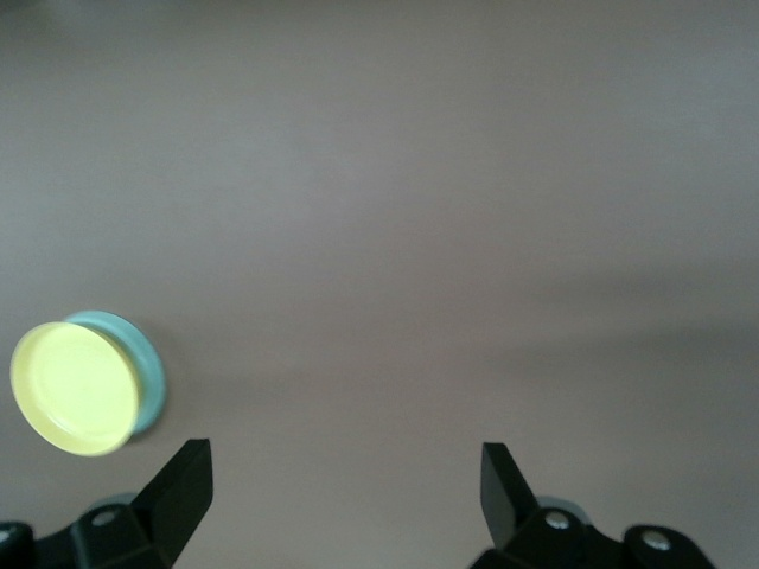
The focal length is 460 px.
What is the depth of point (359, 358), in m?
0.566
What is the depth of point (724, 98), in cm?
45.2
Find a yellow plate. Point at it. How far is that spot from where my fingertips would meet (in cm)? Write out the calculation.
Where the fingertips would meet: at (352, 453), depth ≈ 16.4 cm
Yellow plate: at (75, 384), depth ≈ 60.0 cm
Forward = object depth - fingertip depth = 60.0 - 16.4 = 43.6 cm
Right of the fingertips ≈ -39.5 cm
Down from the fingertips ≈ 7.0 cm
Total distance = √(forward² + right² + down²) = √(43.6² + (-39.5)² + 7.0²) = 59.2 cm
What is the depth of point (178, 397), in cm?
62.1
